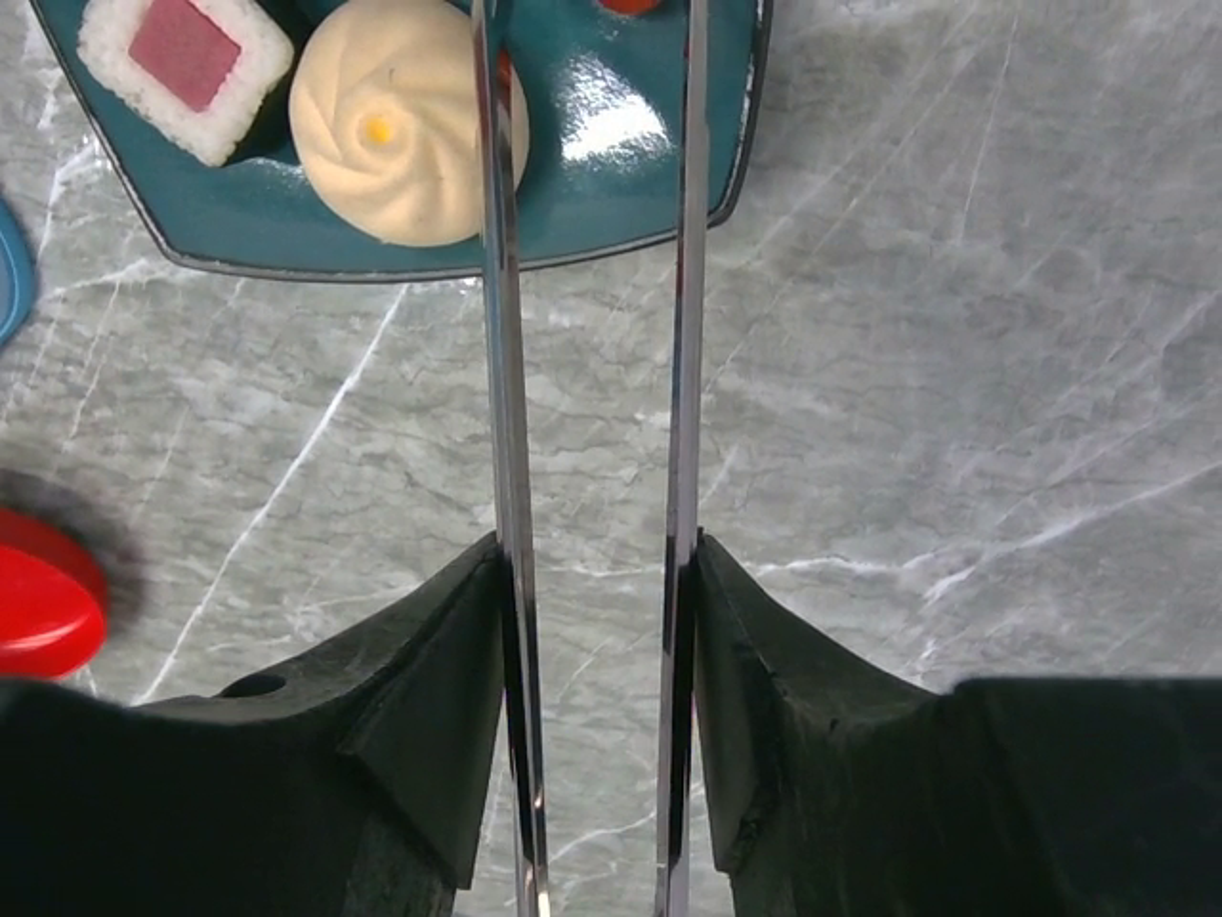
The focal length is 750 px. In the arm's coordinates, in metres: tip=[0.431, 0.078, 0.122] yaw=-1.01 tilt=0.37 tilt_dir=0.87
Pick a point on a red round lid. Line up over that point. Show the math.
Red round lid: pixel (52, 587)
Where the gripper would land: (652, 346)
Error right in the picture ≈ -0.256 m
Error up in the picture ≈ -0.116 m
Picture right, in the arm's axes = (cos(yaw), sin(yaw)) = (cos(-1.01), sin(-1.01)) = (0.532, -0.847)
Picture up, in the arm's axes = (-sin(yaw), cos(yaw)) = (0.847, 0.532)
Move = error right * picture right + error up * picture up = -0.256 * (0.532, -0.847) + (-0.116) * (0.847, 0.532) = (-0.234, 0.155) m
New position = tip + move = (0.431, 0.078) + (-0.234, 0.155) = (0.197, 0.233) m
Length of the move = sqrt((-0.234)^2 + 0.155^2) = 0.281 m
Lined up before moving (within 0.02 m)? 0.281 >= 0.02, so no
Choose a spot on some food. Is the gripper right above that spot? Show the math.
Food: pixel (384, 109)
Where the gripper would land: (652, 346)
Error right in the picture ≈ -0.057 m
Error up in the picture ≈ 0.075 m
Picture right, in the arm's axes = (cos(yaw), sin(yaw)) = (cos(-1.01), sin(-1.01)) = (0.532, -0.847)
Picture up, in the arm's axes = (-sin(yaw), cos(yaw)) = (0.847, 0.532)
Move = error right * picture right + error up * picture up = -0.057 * (0.532, -0.847) + 0.075 * (0.847, 0.532) = (0.033, 0.088) m
New position = tip + move = (0.431, 0.078) + (0.033, 0.088) = (0.464, 0.166) m
Length of the move = sqrt(0.033^2 + 0.088^2) = 0.094 m
Lined up (within 0.02 m)? 0.094 >= 0.02, so no
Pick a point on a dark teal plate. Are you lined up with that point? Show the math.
Dark teal plate: pixel (600, 71)
Where the gripper would land: (652, 346)
Error right in the picture ≈ -0.012 m
Error up in the picture ≈ 0.081 m
Picture right, in the arm's axes = (cos(yaw), sin(yaw)) = (cos(-1.01), sin(-1.01)) = (0.532, -0.847)
Picture up, in the arm's axes = (-sin(yaw), cos(yaw)) = (0.847, 0.532)
Move = error right * picture right + error up * picture up = -0.012 * (0.532, -0.847) + 0.081 * (0.847, 0.532) = (0.062, 0.053) m
New position = tip + move = (0.431, 0.078) + (0.062, 0.053) = (0.493, 0.131) m
Length of the move = sqrt(0.062^2 + 0.053^2) = 0.082 m
Lined up (within 0.02 m)? 0.082 >= 0.02, so no
